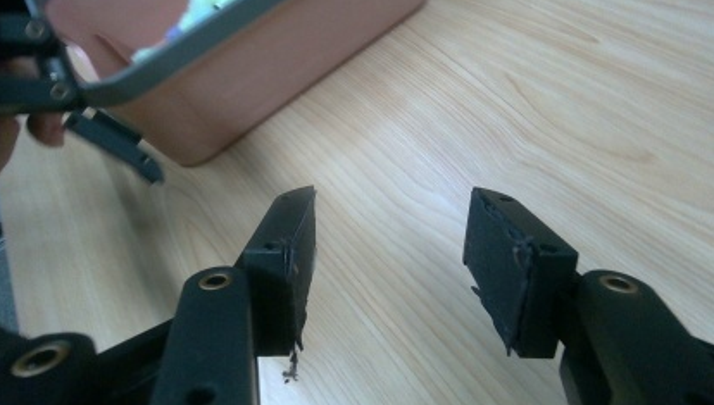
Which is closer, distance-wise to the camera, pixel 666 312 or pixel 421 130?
pixel 666 312

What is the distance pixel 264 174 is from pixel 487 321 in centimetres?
16.5

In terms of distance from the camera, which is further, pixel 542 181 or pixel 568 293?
pixel 542 181

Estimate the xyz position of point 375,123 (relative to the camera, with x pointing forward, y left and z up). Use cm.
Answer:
(25.5, -1.2, 5.4)

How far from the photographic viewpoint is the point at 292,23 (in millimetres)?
235

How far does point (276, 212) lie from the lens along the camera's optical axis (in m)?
0.09

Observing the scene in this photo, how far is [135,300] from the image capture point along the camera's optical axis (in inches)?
9.11

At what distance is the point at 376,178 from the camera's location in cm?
23.3

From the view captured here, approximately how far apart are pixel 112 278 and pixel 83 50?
18.2cm

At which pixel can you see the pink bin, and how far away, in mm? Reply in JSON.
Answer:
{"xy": [275, 87], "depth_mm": 262}

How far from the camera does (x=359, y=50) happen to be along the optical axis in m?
0.29

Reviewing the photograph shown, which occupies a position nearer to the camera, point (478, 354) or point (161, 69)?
point (478, 354)

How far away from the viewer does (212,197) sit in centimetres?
25.6

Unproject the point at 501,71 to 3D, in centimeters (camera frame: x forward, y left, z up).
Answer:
(25.2, -9.7, 8.8)

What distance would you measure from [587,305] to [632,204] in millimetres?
163

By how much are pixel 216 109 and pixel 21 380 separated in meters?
0.22

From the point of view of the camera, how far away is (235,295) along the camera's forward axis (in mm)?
64

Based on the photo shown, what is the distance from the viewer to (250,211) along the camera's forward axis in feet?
0.80
